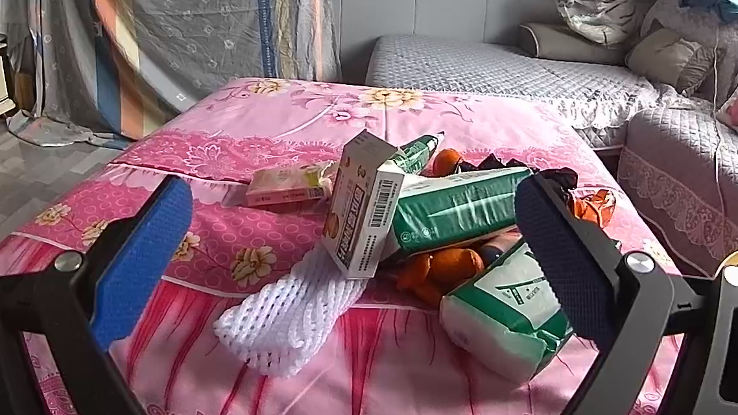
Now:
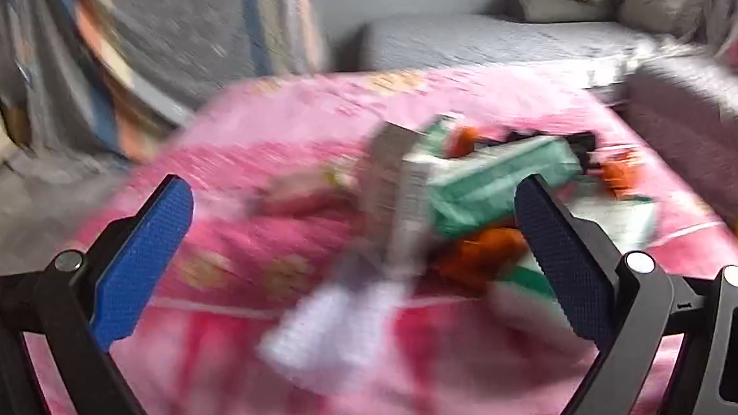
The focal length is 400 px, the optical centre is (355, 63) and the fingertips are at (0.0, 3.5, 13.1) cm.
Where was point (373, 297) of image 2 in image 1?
[330, 294]
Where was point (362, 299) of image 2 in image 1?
[320, 294]
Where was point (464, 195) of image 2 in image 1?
[433, 212]
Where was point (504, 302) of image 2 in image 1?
[454, 318]
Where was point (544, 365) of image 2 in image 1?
[480, 385]
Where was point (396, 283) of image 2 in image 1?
[353, 284]
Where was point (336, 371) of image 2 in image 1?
[284, 357]
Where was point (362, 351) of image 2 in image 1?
[311, 342]
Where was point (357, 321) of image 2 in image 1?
[312, 313]
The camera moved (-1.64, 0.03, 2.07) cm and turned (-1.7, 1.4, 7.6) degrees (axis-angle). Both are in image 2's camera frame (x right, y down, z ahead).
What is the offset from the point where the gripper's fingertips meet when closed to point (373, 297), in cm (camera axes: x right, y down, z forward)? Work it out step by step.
Match in image 1: (330, 294)
Lens distortion: too large to triangulate
Estimated depth ≈ 25.8 cm
Right of the camera ≈ 1.4 cm
Down from the camera ≈ 17.3 cm
Offset = (right, down, depth) - fingertips = (1.4, 17.3, 25.8) - (0.0, 3.5, 13.1) = (1.4, 13.8, 12.7) cm
Is that point where the fingertips would close? no
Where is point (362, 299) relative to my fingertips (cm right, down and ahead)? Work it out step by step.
Match in image 1: (320, 294)
Lens distortion: too large to triangulate
Estimated depth ≈ 25.9 cm
Right of the camera ≈ 0.6 cm
Down from the camera ≈ 17.5 cm
Offset = (right, down, depth) - fingertips = (0.6, 17.5, 25.9) - (0.0, 3.5, 13.1) = (0.6, 14.0, 12.8) cm
Is that point where the fingertips would close? no
